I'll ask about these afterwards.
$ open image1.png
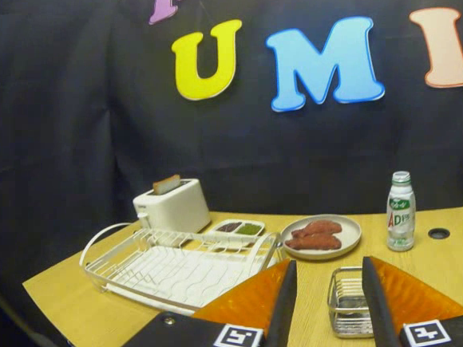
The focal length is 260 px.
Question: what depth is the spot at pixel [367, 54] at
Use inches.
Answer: 23.7 inches

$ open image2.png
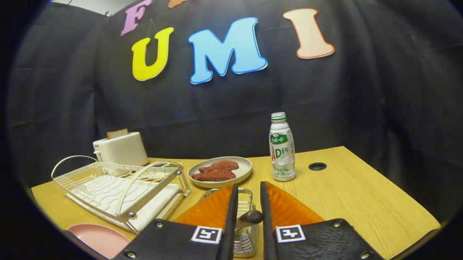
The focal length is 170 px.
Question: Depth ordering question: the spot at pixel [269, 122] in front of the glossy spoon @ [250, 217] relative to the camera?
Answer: no

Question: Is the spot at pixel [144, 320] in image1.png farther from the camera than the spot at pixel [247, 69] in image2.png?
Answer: no

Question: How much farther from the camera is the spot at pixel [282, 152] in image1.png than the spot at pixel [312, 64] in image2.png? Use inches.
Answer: 10.4 inches

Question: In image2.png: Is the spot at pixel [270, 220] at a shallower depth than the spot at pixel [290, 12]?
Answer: yes

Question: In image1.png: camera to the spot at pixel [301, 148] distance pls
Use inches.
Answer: 31.0 inches

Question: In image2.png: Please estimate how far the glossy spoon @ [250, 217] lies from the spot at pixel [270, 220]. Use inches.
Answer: 0.7 inches

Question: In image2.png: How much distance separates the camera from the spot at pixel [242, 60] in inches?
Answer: 25.0 inches

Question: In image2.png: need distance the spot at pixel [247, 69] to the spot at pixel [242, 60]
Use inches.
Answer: 1.9 inches

